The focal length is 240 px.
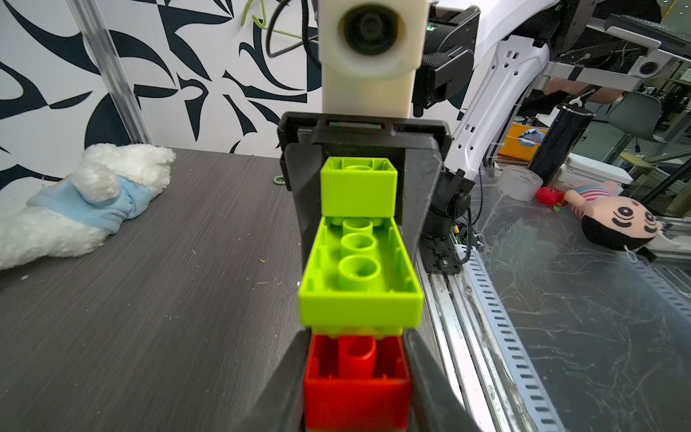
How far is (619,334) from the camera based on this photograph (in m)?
0.386

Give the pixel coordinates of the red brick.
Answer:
(355, 400)

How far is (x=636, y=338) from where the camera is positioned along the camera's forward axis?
38.5 cm

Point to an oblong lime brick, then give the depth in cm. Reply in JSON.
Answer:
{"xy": [359, 284], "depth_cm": 6.8}

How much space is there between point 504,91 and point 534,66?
0.146ft

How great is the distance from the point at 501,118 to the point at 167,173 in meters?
0.618

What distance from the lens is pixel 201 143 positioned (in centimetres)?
73.0

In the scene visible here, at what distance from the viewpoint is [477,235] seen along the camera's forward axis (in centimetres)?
52.6

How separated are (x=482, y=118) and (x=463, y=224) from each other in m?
0.247

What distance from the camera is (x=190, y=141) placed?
727 mm

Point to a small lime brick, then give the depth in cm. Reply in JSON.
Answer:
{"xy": [358, 187], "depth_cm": 9.0}

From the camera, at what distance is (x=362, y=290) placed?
0.226ft

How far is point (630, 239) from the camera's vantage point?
1.677 feet

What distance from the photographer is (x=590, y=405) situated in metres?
0.306

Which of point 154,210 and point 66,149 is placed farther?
point 66,149

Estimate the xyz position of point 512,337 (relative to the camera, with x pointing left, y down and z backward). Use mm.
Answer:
(-241, 183, -362)

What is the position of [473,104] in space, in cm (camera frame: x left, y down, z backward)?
(-19.0, -15.1, -37.8)

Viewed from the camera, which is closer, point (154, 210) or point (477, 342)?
point (477, 342)

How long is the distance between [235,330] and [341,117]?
0.313 metres

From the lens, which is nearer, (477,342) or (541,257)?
(477,342)
